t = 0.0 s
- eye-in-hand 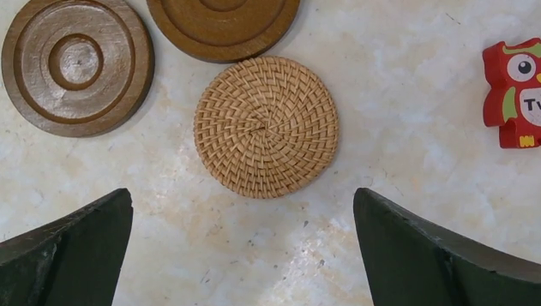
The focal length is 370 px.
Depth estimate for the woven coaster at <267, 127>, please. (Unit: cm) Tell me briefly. Close to 25.7cm.
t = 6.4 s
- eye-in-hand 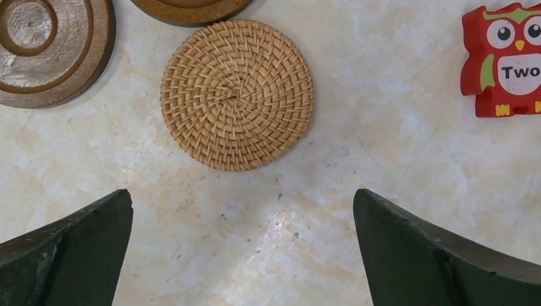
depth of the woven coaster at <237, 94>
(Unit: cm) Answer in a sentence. It's about 24.1cm away.
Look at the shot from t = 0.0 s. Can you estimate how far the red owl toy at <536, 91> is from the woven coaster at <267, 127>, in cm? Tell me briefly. 17.4cm
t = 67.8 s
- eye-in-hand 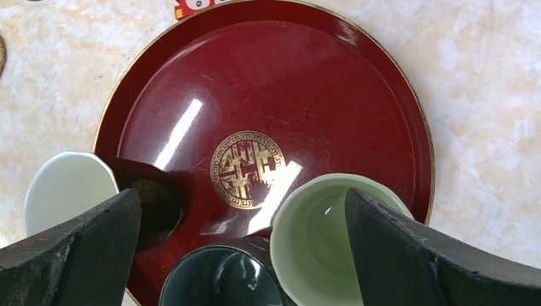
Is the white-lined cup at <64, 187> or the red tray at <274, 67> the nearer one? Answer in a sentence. The closer one is the white-lined cup.
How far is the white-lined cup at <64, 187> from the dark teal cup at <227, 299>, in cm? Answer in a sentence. It comes to 16.2cm.
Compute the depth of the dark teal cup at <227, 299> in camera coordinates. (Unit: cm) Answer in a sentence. It's 31.8cm away.
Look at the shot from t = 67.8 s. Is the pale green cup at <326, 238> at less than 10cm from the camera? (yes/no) No.
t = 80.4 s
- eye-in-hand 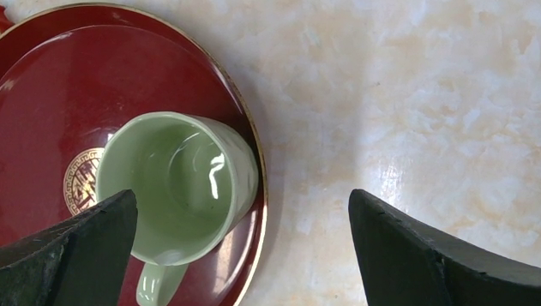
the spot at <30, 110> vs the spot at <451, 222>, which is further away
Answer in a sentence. The spot at <30, 110> is farther.
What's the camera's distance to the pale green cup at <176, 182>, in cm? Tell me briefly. Roughly 29.3cm.
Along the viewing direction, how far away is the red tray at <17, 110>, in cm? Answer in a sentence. The depth is 32.3cm.
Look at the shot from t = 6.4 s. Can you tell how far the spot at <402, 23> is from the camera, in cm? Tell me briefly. About 24.8cm.
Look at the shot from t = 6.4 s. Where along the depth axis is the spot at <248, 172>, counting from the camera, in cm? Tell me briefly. About 25.1cm.
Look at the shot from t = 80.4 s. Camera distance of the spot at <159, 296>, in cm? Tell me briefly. Estimated at 22.2cm.
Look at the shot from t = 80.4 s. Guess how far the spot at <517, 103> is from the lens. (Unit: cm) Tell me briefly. Roughly 26.2cm.
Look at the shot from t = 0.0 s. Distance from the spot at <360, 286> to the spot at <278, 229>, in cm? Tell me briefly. Looks like 6.9cm.
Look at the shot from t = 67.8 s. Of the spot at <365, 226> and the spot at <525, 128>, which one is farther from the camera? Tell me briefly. Farther: the spot at <525, 128>
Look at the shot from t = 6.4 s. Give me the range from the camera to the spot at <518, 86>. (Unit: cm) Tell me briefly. Close to 23.6cm.
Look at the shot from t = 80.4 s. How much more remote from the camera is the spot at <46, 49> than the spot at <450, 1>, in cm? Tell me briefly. About 4.8cm further away.
